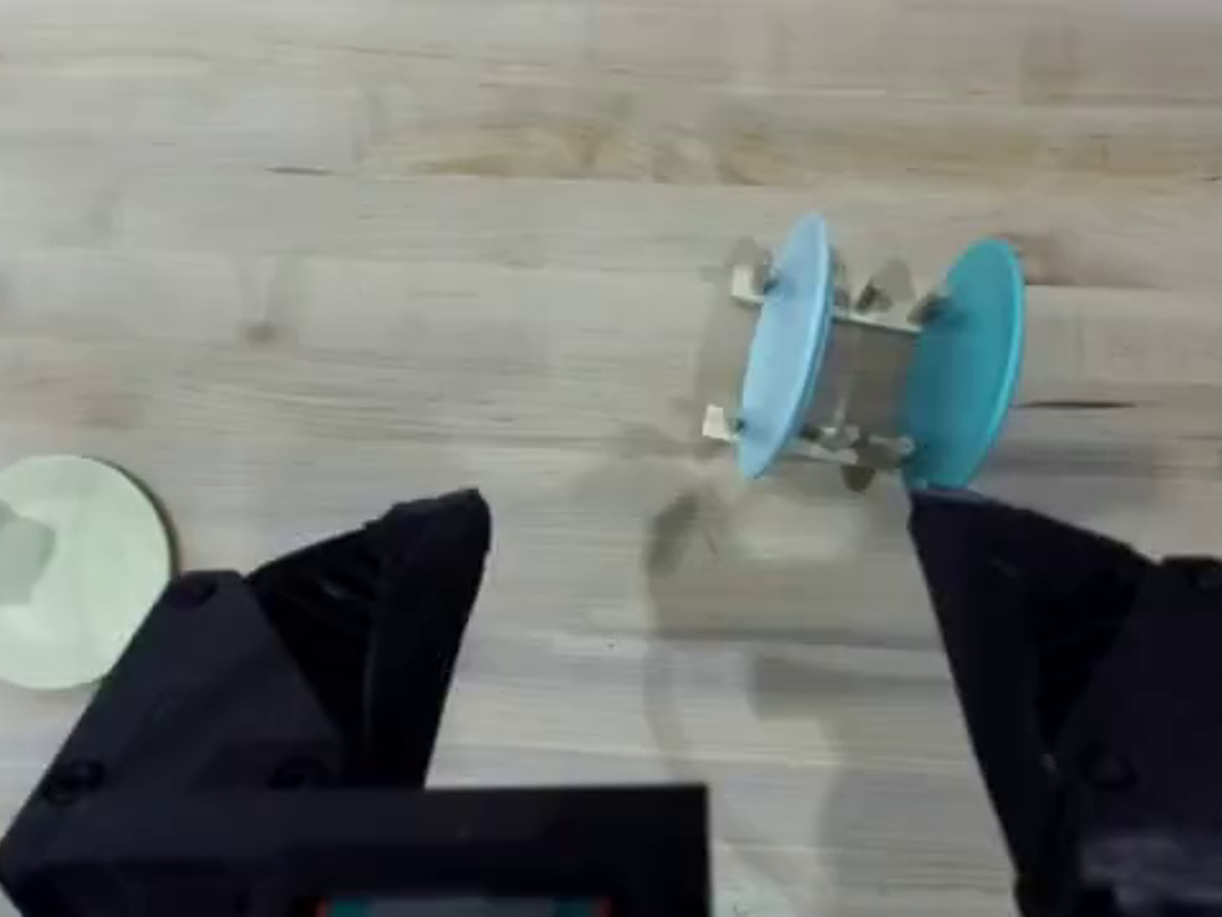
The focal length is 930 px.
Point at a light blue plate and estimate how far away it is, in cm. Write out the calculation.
Pixel: (798, 332)
Edge pixels: (755, 476), (820, 217)
Size in the image = √((820 − 755)² + (476 − 217)²) = 267 px
True size ≈ 10.7 cm
Depth = focal length × true size / size in the image = 930 × 10.7 / 267 = 37.3 cm
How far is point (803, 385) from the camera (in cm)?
34.2
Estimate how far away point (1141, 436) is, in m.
0.45
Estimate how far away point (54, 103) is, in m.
0.48
